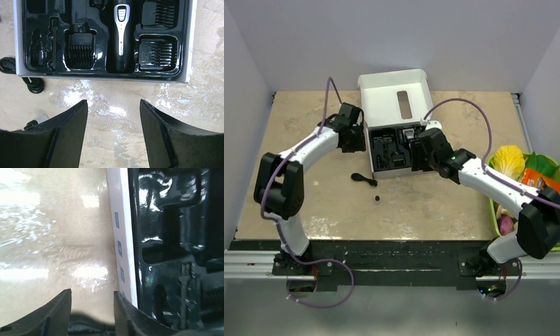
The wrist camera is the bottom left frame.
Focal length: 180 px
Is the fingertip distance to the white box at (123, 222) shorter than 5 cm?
No

